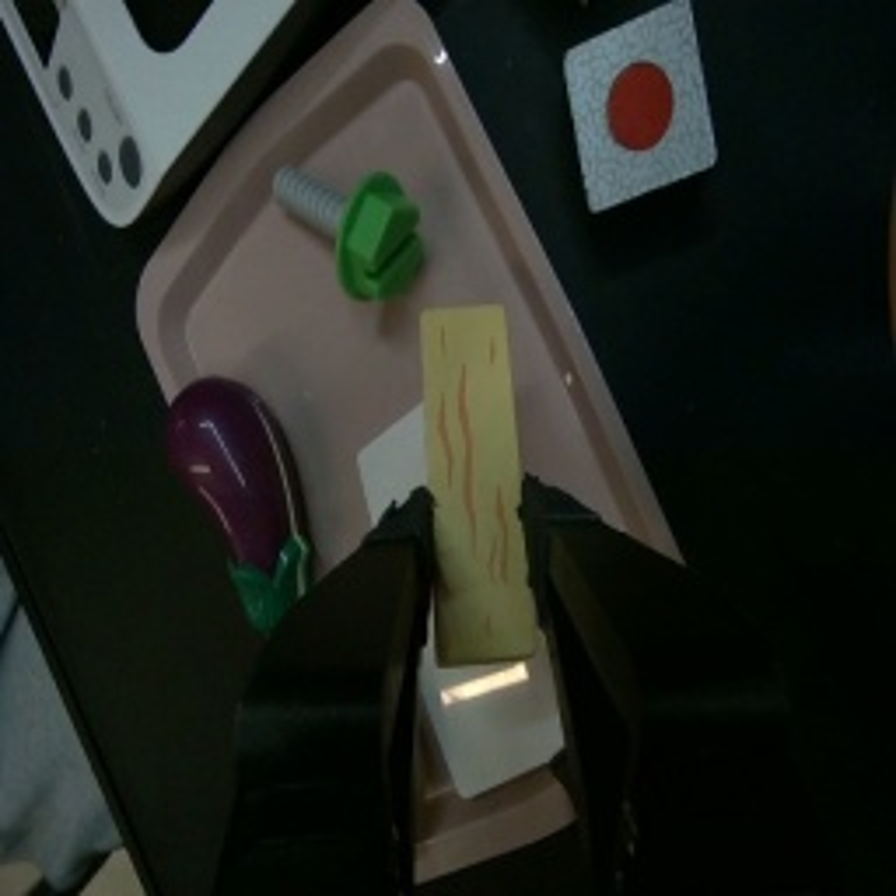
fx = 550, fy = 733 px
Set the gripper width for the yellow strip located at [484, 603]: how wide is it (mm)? 21 mm
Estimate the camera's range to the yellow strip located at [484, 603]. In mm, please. 129 mm
